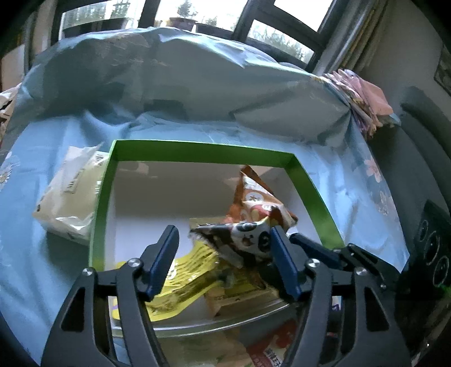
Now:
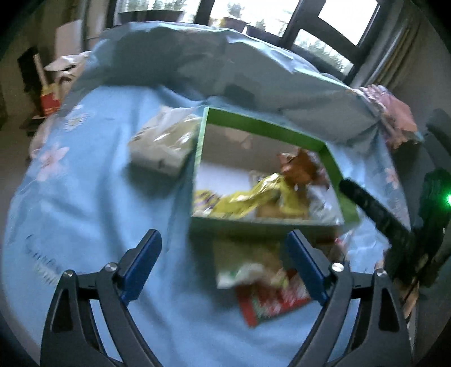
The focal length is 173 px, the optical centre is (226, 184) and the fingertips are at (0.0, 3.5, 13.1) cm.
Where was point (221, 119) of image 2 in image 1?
[137, 153]
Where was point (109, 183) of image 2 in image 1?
[30, 263]
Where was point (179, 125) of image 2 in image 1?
[82, 175]
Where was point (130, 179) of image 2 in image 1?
[48, 255]
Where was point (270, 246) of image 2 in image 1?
[226, 330]
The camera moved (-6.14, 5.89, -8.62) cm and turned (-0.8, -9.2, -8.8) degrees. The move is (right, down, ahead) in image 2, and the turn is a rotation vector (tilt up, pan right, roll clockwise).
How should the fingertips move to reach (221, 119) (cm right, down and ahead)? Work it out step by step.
Same point in image 1: (137, 153)
Lens distortion: too large to triangulate
Depth by eye ~ 29.4 cm
Right of the camera ~ -0.9 cm
Down from the camera ~ -11.6 cm
From the fingertips = (right, down, depth) - fingertips = (-0.9, -11.6, 29.4) - (0.0, 3.5, 13.1) = (-0.9, -15.1, 16.3) cm
Between the fingers? no
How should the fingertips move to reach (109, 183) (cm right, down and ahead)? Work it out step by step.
Same point in image 1: (30, 263)
Lens distortion: too large to triangulate
Depth by eye ~ 21.2 cm
Right of the camera ~ -17.2 cm
Down from the camera ~ -0.2 cm
From the fingertips = (right, down, depth) - fingertips = (-17.2, -0.2, 21.2) - (0.0, 3.5, 13.1) = (-17.2, -3.7, 8.1) cm
Between the fingers? no
